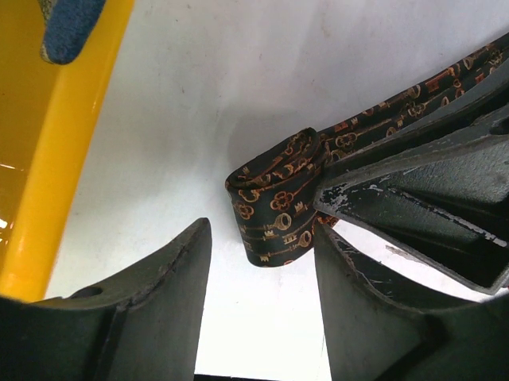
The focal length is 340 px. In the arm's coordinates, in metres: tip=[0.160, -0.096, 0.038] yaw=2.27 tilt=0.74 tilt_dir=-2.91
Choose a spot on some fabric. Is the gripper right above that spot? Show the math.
Fabric: at (270, 186)
Where the gripper would land: (254, 227)
Error right in the image ~ 0.007 m
Error up in the image ~ 0.019 m
Image right, in the arm's axes = (cos(yaw), sin(yaw)) = (cos(2.27), sin(2.27)) = (-0.644, 0.765)
Image up, in the arm's axes = (-sin(yaw), cos(yaw)) = (-0.765, -0.644)
Move = error right * image right + error up * image up = 0.007 * (-0.644, 0.765) + 0.019 * (-0.765, -0.644) = (-0.019, -0.007) m
New position = tip + move = (0.160, -0.096) + (-0.019, -0.007) = (0.141, -0.103) m
Distance to move = sqrt((-0.019)**2 + (-0.007)**2) = 0.02025 m
Lined up (within 0.02 m)? 0.02025 >= 0.02, so no
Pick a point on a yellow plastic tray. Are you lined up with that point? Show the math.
Yellow plastic tray: at (13, 106)
Where the gripper would land: (254, 227)
Error right in the image ~ -0.091 m
Error up in the image ~ 0.054 m
Image right, in the arm's axes = (cos(yaw), sin(yaw)) = (cos(2.27), sin(2.27)) = (-0.644, 0.765)
Image up, in the arm's axes = (-sin(yaw), cos(yaw)) = (-0.765, -0.644)
Move = error right * image right + error up * image up = -0.091 * (-0.644, 0.765) + 0.054 * (-0.765, -0.644) = (0.017, -0.104) m
New position = tip + move = (0.160, -0.096) + (0.017, -0.104) = (0.177, -0.200) m
Distance to move = sqrt(0.017**2 + (-0.104)**2) = 0.105 m
Lined up (within 0.02 m)? 0.105 >= 0.02, so no
